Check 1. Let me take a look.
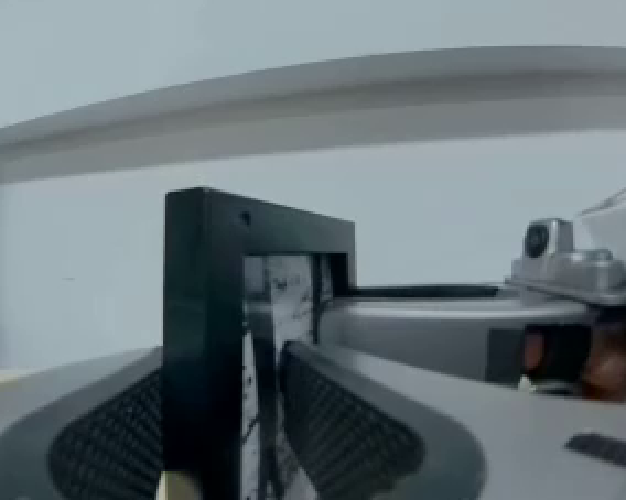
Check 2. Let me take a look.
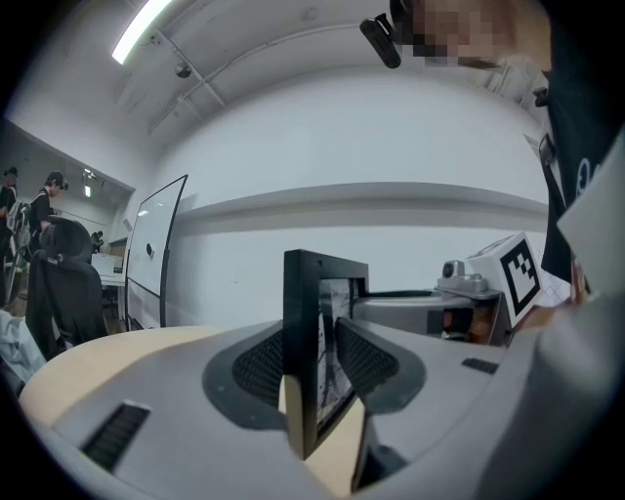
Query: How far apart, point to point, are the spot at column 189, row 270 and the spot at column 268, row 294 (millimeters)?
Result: Approximately 815 millimeters
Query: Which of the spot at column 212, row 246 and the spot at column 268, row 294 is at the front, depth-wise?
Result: The spot at column 268, row 294
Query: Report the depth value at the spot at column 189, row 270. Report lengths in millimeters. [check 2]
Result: Approximately 1029 millimeters
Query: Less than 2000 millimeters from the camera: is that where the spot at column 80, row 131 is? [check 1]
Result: Yes
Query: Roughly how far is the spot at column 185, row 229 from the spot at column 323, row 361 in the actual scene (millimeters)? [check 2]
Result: Approximately 1645 millimeters
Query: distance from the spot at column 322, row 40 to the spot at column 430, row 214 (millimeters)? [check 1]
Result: Approximately 487 millimeters
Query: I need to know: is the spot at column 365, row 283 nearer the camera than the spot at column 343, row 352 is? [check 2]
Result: No
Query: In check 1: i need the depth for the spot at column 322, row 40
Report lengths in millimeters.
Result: Approximately 680 millimeters
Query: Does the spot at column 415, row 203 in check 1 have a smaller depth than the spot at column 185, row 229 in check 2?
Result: Yes
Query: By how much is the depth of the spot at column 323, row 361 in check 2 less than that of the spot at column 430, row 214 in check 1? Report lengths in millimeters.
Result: 721 millimeters
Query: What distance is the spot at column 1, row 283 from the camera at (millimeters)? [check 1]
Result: Approximately 893 millimeters
